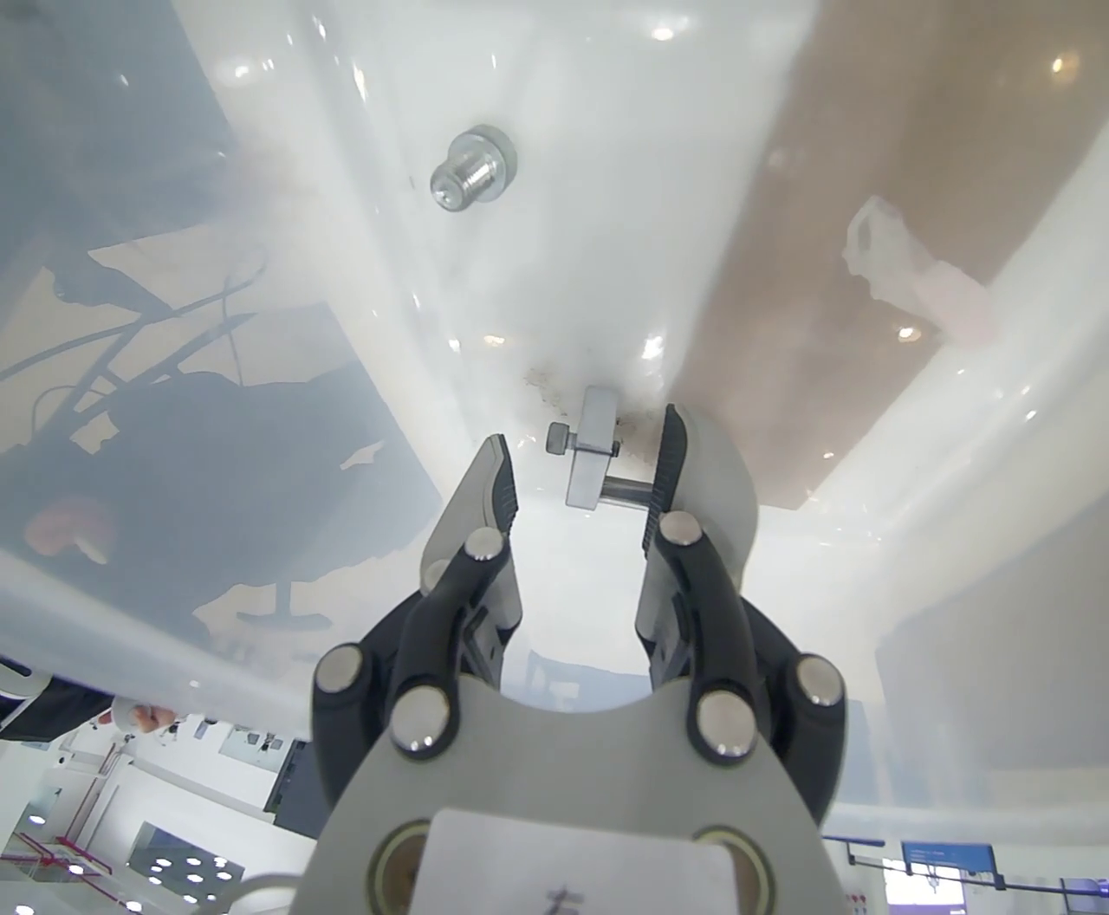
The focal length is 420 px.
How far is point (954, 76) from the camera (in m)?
0.064
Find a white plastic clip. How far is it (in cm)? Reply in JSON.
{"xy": [909, 276], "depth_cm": 9.1}
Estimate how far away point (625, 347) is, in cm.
11.6
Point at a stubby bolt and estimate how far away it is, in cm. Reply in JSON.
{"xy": [474, 171], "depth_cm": 7.8}
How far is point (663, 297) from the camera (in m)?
0.104
